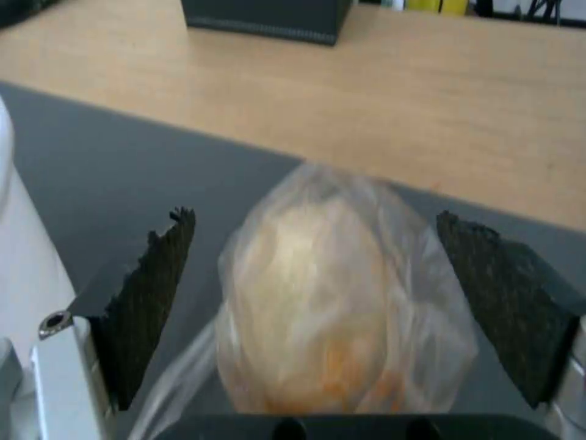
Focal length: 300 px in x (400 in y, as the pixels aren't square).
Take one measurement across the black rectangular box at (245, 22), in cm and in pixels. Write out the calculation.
True span ≈ 20.4 cm
Edges: (186, 22), (342, 22)
Span in pixels = 342 - 186 = 156 px
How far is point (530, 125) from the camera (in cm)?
25.6
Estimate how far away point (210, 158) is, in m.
0.247
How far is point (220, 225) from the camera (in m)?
0.210
